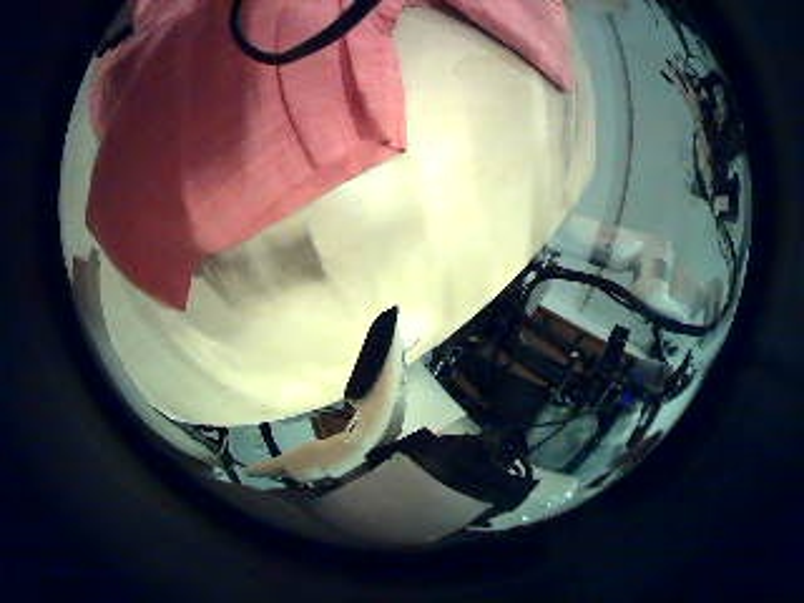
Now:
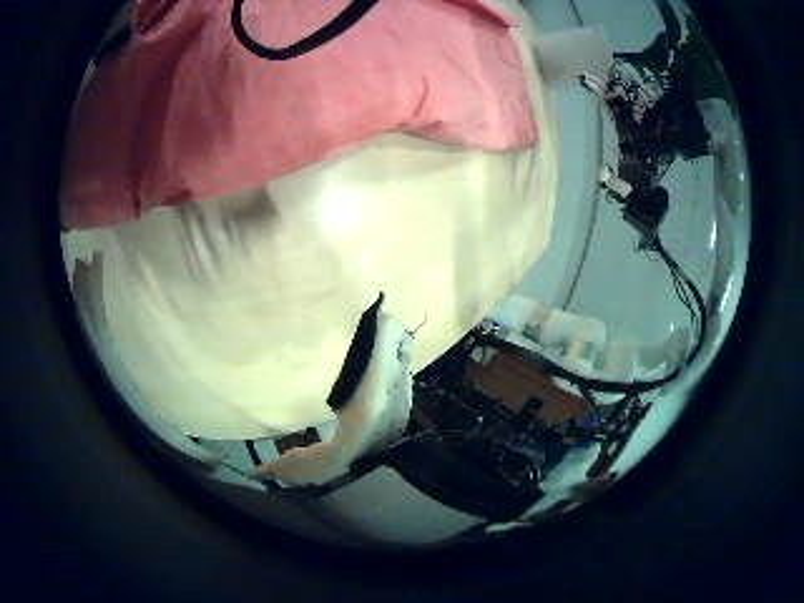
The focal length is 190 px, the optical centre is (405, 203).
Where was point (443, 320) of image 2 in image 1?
[524, 213]
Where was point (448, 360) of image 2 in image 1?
[510, 299]
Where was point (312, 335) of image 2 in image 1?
[367, 171]
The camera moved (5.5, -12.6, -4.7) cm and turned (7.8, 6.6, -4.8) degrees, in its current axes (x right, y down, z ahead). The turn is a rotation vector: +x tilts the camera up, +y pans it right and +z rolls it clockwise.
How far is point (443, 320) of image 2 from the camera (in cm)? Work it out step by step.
Same point in image 1: (524, 213)
Lens distortion: too large to triangulate
Depth ≈ 25.6 cm
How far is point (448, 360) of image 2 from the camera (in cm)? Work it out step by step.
Same point in image 1: (510, 299)
Lens distortion: too large to triangulate
Depth ≈ 38.0 cm
